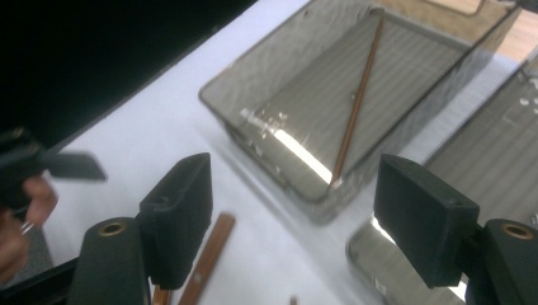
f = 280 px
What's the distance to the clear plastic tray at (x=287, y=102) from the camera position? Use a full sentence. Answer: The clear plastic tray at (x=287, y=102) appears at a camera distance of 319 mm.
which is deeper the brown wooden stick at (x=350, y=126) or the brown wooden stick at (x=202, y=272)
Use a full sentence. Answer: Of the pair the brown wooden stick at (x=350, y=126) and the brown wooden stick at (x=202, y=272), the one farther out is the brown wooden stick at (x=350, y=126).
